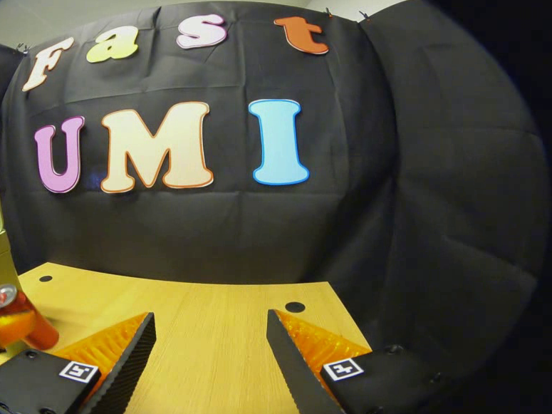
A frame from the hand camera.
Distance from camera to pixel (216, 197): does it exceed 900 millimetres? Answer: No
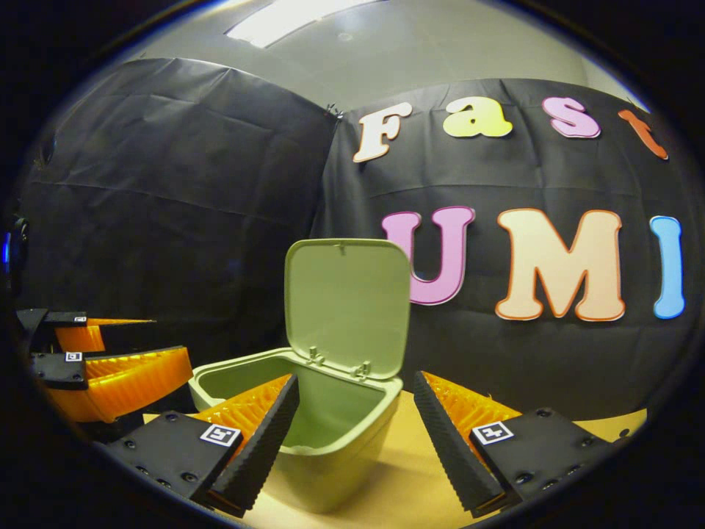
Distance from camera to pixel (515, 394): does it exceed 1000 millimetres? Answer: No
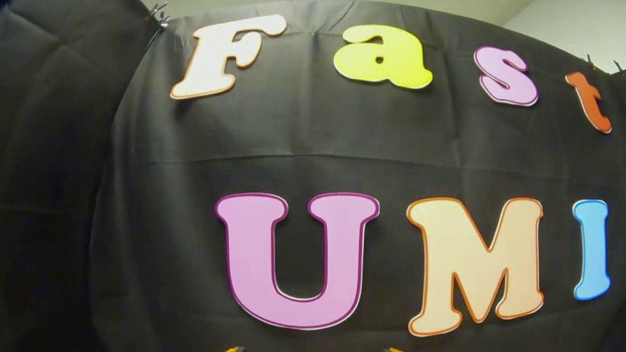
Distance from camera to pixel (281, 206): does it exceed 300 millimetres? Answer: Yes
